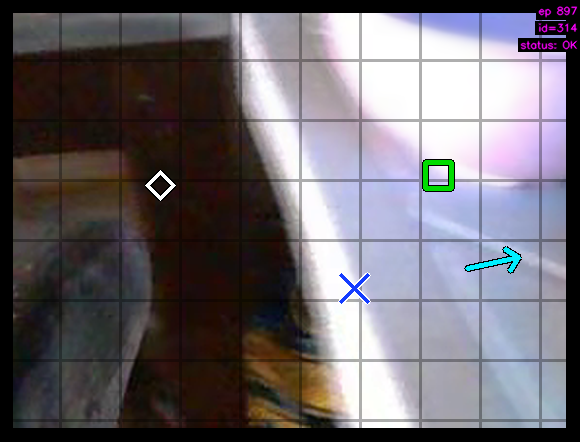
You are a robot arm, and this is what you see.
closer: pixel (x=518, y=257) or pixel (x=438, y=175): pixel (x=518, y=257)
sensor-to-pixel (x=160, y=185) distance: 47.9 cm
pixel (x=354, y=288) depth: 24.1 cm
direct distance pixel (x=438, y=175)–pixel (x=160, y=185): 24.3 cm
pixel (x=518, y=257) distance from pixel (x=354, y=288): 5.1 cm
